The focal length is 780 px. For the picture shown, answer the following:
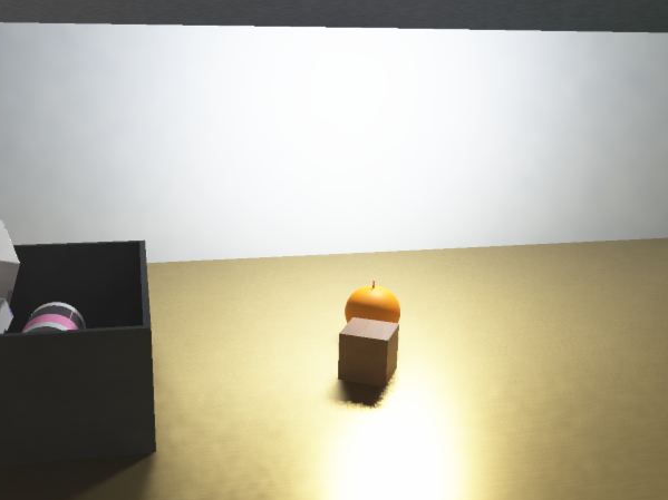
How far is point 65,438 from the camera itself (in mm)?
672

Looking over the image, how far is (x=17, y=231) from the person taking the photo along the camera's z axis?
1.201 metres

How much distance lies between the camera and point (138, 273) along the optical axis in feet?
3.107

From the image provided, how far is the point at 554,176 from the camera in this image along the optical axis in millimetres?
1428

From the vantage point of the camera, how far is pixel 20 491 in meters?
0.628

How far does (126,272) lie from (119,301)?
0.125ft

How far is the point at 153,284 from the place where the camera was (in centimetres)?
116.2

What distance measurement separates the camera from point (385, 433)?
2.448 ft

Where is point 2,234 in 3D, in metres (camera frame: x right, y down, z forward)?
(-0.347, -0.016, 0.803)

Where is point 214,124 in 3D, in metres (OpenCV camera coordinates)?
(-0.190, -0.200, 1.240)

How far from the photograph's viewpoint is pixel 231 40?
121.4cm

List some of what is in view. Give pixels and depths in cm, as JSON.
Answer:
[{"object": "cube", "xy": [368, 351], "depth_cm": 84.1}]

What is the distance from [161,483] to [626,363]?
1.853 ft
